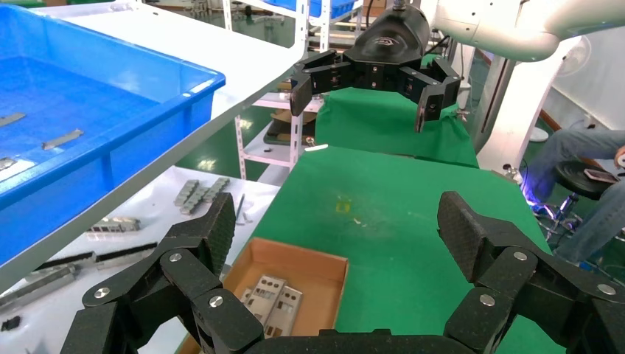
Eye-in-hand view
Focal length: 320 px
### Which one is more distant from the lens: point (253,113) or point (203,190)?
point (253,113)

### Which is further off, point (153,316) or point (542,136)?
point (542,136)

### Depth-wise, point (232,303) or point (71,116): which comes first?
point (232,303)

